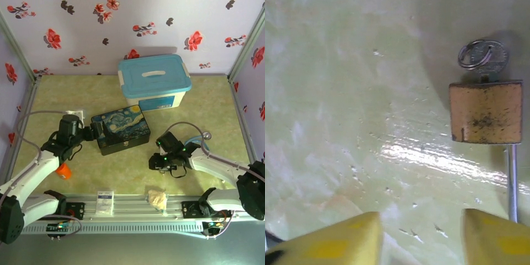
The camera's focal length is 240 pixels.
Can you tell me the distance from the gripper's fingers to the key at pixel x=483, y=57? Answer in a sentence.
=> The key at pixel x=483, y=57 sits 7.3 cm from the gripper's fingertips.
alignment move for the padlock at pixel x=486, y=112? Answer in a sentence.
=> To center the padlock at pixel x=486, y=112 on the tool axis, the gripper moves 2.6 cm right and 3.6 cm up.
Follow the gripper's pointing line: does it get within 2 cm of the silver shackle at pixel x=512, y=188? (Y/N)
=> N
Quick one: depth of the padlock at pixel x=486, y=112? Answer in a sentence.
=> The distance between the lens and the padlock at pixel x=486, y=112 is 9.9 cm.
Tell me whether the jaws would still fall short of the silver shackle at pixel x=512, y=188 once pushed 1.3 cm along their axis. (Y/N)
=> Y
